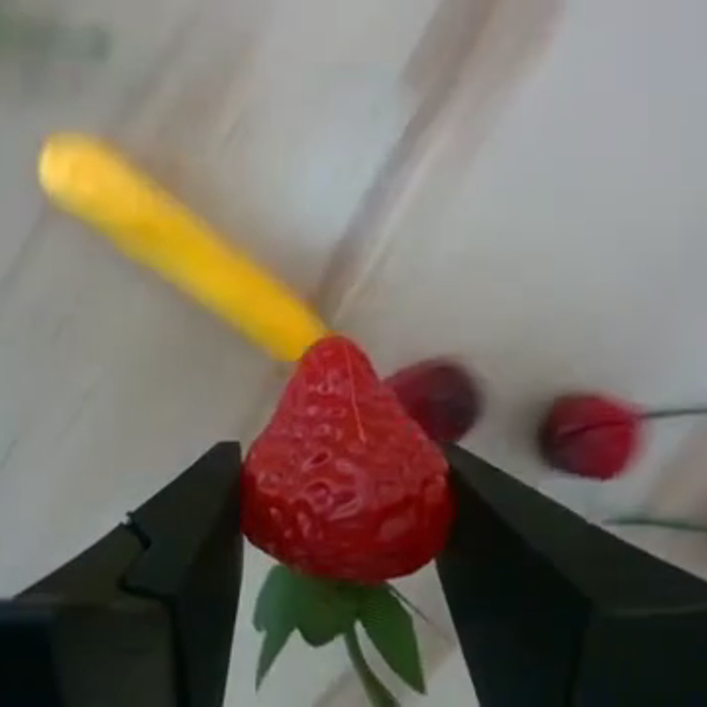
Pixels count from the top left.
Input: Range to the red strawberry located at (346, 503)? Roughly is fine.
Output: 3 in
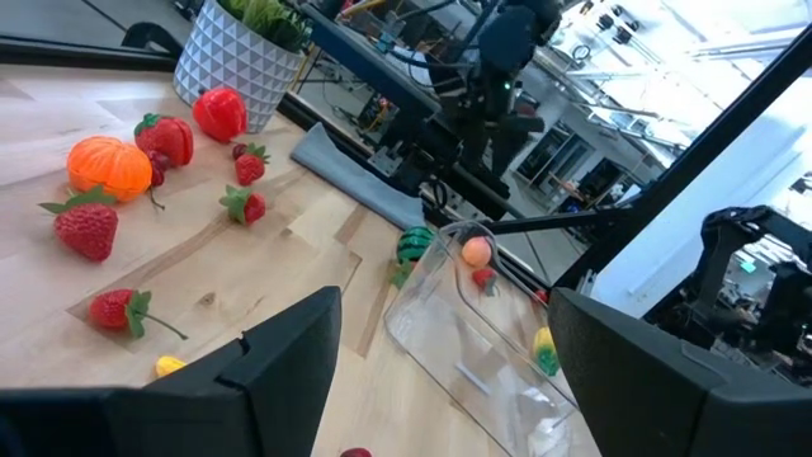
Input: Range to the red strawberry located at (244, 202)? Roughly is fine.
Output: 13 in
